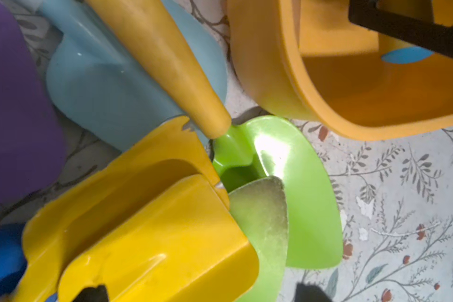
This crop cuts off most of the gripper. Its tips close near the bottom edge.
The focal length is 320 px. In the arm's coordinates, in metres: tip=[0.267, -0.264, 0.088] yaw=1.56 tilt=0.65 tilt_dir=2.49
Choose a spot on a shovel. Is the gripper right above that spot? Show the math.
Shovel: pixel (267, 148)
Where the gripper would land: (150, 248)
Offset right in the picture ≈ 0.077 m
Offset up in the picture ≈ 0.040 m
Picture right, in the arm's axes = (cos(yaw), sin(yaw)) = (cos(1.56), sin(1.56)) = (0.011, 1.000)
Picture up, in the arm's axes = (-sin(yaw), cos(yaw)) = (-1.000, 0.011)
Move = offset right × picture right + offset up × picture up = 0.077 × (0.011, 1.000) + 0.040 × (-1.000, 0.011) = (-0.039, 0.077) m
Target = tip + move = (0.267, -0.264) + (-0.039, 0.077) = (0.228, -0.187) m
Distance to move = √((-0.039)² + 0.077²) = 0.086 m
Lined up (within 0.02 m)? 0.086 ≥ 0.02, so no
